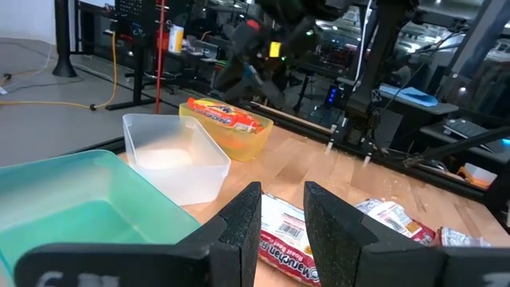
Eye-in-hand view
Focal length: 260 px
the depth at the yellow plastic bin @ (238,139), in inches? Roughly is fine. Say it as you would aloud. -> twenty inches
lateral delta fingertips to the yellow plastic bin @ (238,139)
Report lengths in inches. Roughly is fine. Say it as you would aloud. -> left by two inches
